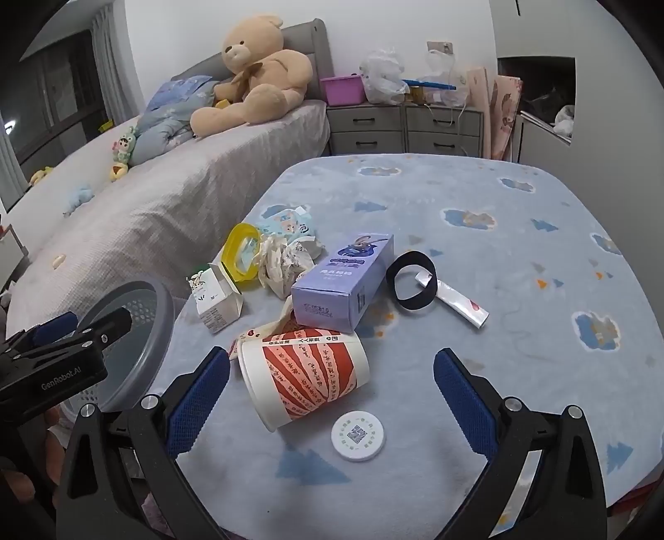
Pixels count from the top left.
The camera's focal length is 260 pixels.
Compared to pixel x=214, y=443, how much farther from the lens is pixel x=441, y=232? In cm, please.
The extra depth of pixel x=441, y=232 over pixel x=214, y=443 is 15.0 centimetres.
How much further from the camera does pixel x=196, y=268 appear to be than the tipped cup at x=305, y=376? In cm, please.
How much farther pixel x=196, y=268 is than the tipped cup at x=305, y=376 from the camera: 45.9 centimetres.
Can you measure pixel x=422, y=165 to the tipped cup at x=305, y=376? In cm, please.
Straight-line distance, pixel x=422, y=165 to the tipped cup at x=305, y=376: 49.3 centimetres.
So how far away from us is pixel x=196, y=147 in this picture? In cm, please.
The range from the camera to pixel x=196, y=147 is 85.1 centimetres.
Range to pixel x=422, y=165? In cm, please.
From the viewpoint of this photo, pixel x=422, y=165 is 48.2 centimetres away.
